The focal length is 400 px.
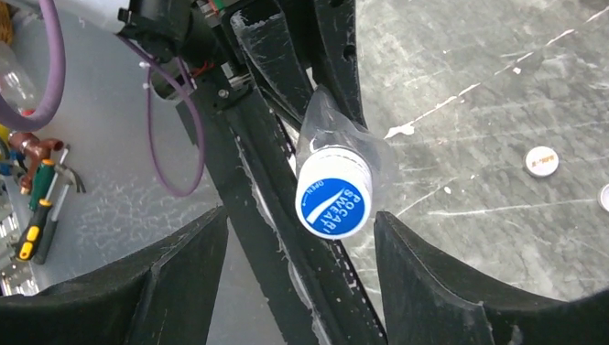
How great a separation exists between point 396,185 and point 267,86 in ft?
0.850

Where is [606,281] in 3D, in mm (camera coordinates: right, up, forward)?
(285, -103, 365)

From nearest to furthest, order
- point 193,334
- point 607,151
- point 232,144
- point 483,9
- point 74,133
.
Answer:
point 193,334, point 607,151, point 483,9, point 232,144, point 74,133

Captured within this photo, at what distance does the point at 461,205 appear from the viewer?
16.46 inches

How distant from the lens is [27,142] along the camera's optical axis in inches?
25.58

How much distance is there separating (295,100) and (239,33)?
4.9cm

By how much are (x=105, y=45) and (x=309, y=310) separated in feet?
1.666

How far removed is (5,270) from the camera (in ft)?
2.245

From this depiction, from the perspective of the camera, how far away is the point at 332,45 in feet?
0.635

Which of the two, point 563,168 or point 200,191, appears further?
point 200,191

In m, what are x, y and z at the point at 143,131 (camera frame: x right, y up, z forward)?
(-0.236, 0.060, 0.586)

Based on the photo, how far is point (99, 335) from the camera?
0.209ft

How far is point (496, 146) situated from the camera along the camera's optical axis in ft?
1.337

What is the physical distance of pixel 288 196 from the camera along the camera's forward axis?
49.5 centimetres

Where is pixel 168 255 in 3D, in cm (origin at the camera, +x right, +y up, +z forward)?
(-3.3, -2.0, 9.7)

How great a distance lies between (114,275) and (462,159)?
0.396m

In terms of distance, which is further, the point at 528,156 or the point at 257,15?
the point at 528,156

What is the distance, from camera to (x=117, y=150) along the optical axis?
1.983ft

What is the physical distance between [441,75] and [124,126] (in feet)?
1.497

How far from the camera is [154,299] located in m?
0.084

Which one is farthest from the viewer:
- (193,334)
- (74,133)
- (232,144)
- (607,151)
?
(74,133)

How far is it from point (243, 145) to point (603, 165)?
0.396 m

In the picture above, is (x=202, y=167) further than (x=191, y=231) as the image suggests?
Yes
